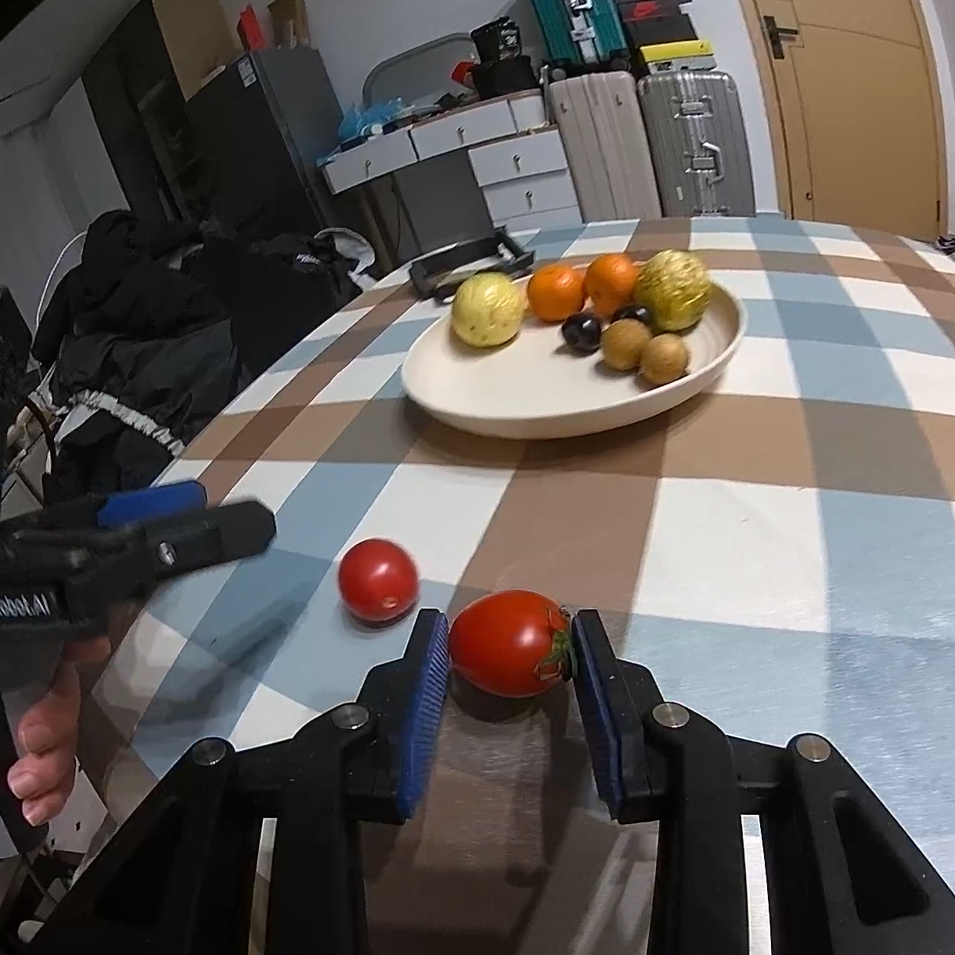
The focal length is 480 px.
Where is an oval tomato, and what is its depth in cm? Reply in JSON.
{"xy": [510, 643], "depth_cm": 11.5}
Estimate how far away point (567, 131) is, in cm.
126.1
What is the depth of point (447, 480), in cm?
22.3
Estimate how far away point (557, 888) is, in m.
0.095
